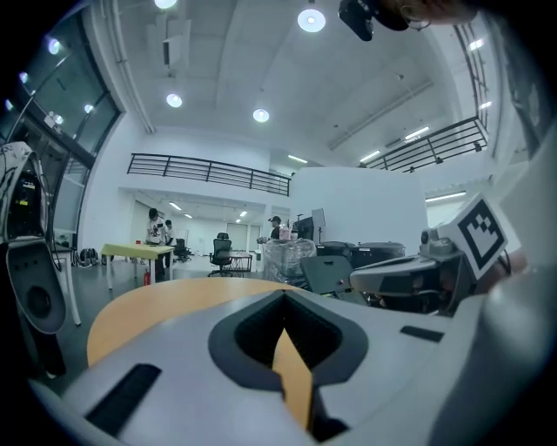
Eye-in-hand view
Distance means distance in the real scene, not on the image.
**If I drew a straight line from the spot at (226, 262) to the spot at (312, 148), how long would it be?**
5.69 metres

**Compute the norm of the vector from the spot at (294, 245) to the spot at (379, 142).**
6.45 metres

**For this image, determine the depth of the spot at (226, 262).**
3.08 metres

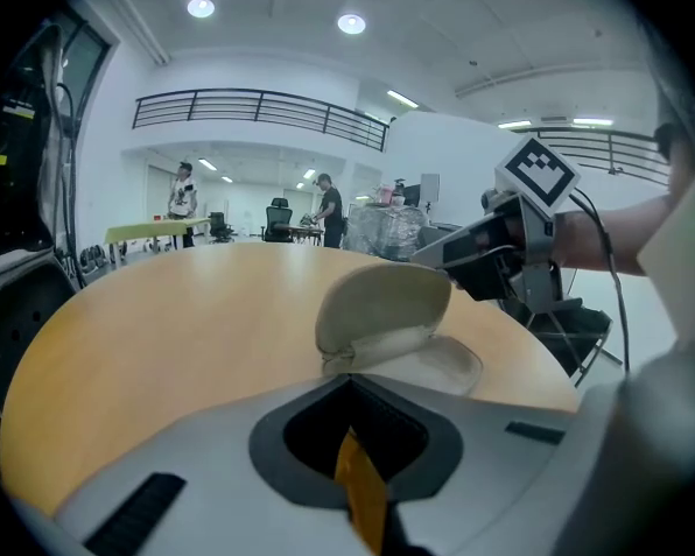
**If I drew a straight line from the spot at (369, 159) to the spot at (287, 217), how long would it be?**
2.23 metres

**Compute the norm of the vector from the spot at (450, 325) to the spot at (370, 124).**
4.81 metres

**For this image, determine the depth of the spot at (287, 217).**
3.14 metres

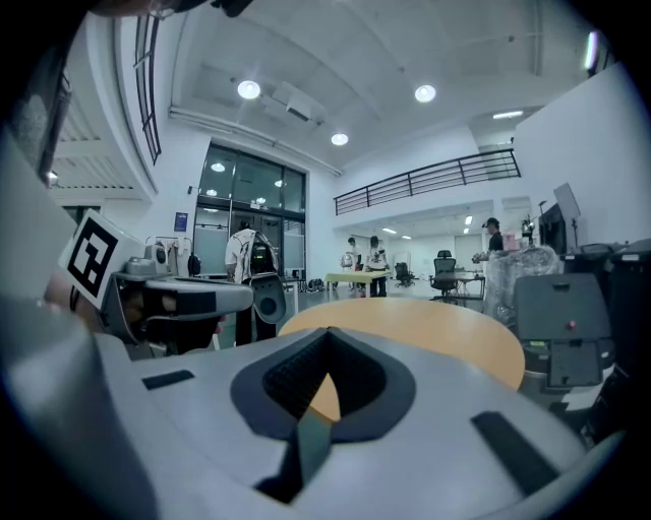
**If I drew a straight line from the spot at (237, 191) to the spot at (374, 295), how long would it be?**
4.86 metres

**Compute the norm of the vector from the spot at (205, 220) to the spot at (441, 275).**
5.62 metres

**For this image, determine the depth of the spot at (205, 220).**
3.55 metres

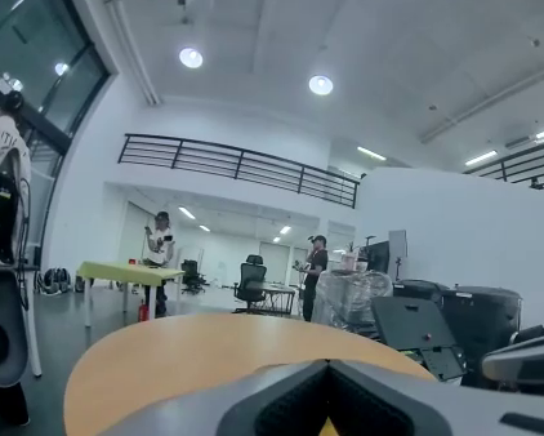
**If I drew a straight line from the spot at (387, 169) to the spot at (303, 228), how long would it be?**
2.66 metres

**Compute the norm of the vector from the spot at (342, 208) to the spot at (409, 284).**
3.04 metres

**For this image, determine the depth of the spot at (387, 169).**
3.46 metres

